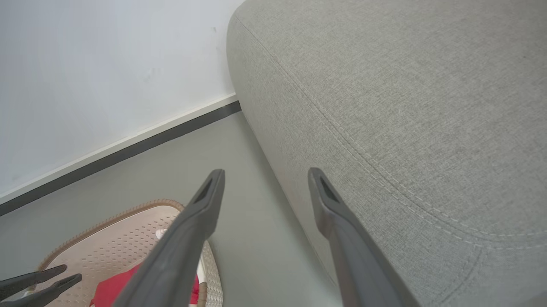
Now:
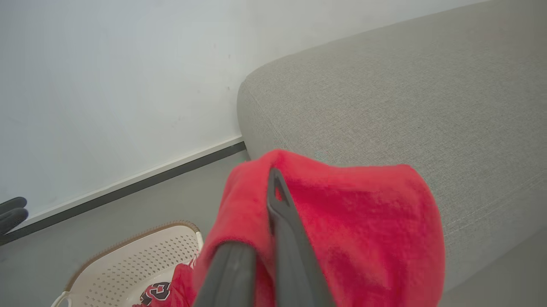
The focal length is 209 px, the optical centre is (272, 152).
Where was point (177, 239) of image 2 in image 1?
[163, 221]
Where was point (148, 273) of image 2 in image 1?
[134, 258]
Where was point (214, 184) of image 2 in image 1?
[204, 154]
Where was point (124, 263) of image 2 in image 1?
[102, 250]
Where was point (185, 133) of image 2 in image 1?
[164, 93]
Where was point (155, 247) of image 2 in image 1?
[137, 231]
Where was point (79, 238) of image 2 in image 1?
[53, 219]
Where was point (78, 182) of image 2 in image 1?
[44, 156]
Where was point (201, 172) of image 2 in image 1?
[187, 140]
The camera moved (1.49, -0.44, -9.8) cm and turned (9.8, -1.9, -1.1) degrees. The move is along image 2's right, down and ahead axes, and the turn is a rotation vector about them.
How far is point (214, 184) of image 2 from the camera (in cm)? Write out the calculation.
Match in image 1: (204, 154)
Lens distortion: small
Corrected for the turn = (204, 154) rotated by (-9.8, 1.9, 1.1) degrees = (210, 189)
Disparity in y = 189 - 184 = 5 px, too small to triangulate
Depth by eye: about 65.1 cm
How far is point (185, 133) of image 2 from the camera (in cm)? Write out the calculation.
Match in image 1: (164, 93)
Lens distortion: small
Corrected for the turn = (164, 93) rotated by (-9.8, 1.9, 1.1) degrees = (177, 129)
Disparity in x = 177 - 185 = -8 px, too small to triangulate
Depth by eye: about 69.0 cm
